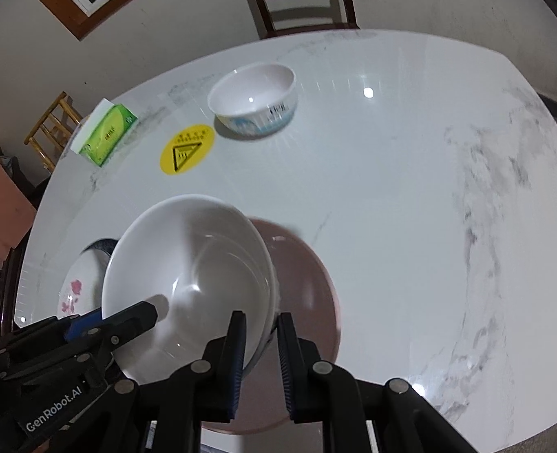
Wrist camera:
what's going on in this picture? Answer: a black gripper is holding a white bowl or cup over a pink plate on a marble-look table, with another white bowl, a yellow sticker and a green and white box further back.
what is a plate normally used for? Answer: it's normally used for serving or eating food from.
Of the pink plate at (305,280) and the marble table at (407,182), which is a longer way from the camera? Answer: From the camera's viewpoint, the farther of the pink plate at (305,280) and the marble table at (407,182) is the marble table.
I'm trying to figure out if the point at (287,40) or the point at (147,56) is closer to the camera. Which? Answer: From the camera's viewpoint, the closer of the point at (287,40) and the point at (147,56) is the point at (287,40).
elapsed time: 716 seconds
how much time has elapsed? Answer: 716 seconds have elapsed.
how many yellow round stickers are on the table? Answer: just one
